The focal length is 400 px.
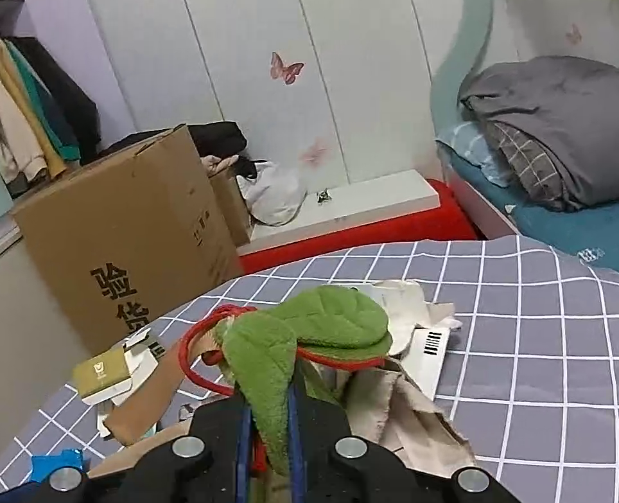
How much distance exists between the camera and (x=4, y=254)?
0.788 m

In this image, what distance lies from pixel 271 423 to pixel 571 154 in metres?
0.986

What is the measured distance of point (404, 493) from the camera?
6.3 cm

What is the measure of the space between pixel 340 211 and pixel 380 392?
116.0cm

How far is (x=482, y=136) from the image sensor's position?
1196 millimetres

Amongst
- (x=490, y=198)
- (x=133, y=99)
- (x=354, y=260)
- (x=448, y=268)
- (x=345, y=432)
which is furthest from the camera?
(x=133, y=99)

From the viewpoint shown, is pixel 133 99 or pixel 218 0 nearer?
pixel 218 0

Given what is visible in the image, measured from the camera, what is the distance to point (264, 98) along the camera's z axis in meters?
1.385

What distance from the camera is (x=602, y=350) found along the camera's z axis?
0.640ft

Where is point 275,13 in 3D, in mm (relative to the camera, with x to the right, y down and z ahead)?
(-102, -856, 1235)

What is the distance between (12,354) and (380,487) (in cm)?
102.0

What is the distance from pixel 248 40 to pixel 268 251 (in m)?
0.769

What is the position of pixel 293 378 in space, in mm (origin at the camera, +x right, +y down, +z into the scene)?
(-4, 35, 106)

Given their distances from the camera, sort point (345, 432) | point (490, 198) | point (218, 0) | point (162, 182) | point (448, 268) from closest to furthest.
point (345, 432) → point (448, 268) → point (162, 182) → point (490, 198) → point (218, 0)

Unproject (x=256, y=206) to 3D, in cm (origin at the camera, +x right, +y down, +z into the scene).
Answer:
(-17.7, -15.3, 132.6)

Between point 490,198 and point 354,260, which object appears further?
point 490,198

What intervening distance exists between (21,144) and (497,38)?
1.671 metres

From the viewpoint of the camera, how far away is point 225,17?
1235 mm

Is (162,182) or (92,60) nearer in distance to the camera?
(162,182)

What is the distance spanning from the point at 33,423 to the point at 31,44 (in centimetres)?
139.1

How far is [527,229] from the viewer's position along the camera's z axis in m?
0.860

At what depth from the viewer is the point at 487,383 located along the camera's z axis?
0.688 feet

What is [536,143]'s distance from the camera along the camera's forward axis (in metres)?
0.843
